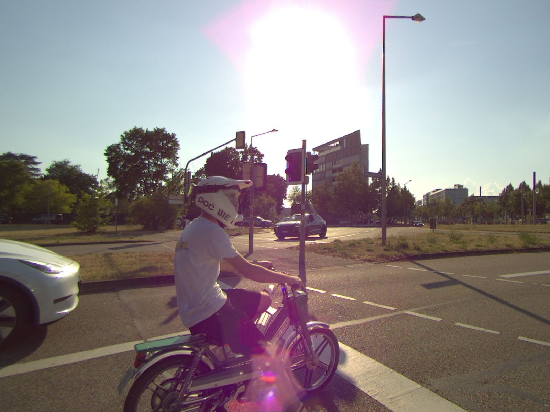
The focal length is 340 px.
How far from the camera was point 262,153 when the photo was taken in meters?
68.9

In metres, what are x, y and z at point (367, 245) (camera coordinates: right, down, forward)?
(3.47, 1.41, 12.55)

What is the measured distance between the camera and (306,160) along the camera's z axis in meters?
9.68

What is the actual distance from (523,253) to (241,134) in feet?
46.8

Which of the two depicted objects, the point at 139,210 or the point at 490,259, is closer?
the point at 490,259

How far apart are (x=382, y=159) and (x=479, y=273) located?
706 cm

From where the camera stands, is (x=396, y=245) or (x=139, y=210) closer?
(x=396, y=245)

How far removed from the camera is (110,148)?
227 feet

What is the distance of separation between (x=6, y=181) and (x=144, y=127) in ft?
92.5

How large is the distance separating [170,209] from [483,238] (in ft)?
85.8

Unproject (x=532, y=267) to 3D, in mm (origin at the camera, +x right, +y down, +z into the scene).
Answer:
(6811, 1568, 8732)

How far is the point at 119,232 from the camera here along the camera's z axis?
25146 mm

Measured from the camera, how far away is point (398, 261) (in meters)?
9.93

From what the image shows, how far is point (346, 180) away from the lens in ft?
244

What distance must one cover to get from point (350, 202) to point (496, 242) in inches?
2188

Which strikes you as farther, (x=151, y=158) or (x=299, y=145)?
(x=151, y=158)

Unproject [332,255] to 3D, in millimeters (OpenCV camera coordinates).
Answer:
(1885, 1544, 10993)

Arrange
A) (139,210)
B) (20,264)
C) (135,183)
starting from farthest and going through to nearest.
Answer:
1. (135,183)
2. (139,210)
3. (20,264)

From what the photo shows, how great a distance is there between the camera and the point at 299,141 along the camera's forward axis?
9900 mm

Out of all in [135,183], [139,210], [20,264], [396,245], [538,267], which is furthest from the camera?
[135,183]

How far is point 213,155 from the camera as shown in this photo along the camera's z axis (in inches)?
2727

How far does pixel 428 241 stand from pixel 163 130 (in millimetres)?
69106

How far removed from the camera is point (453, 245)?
12444 mm
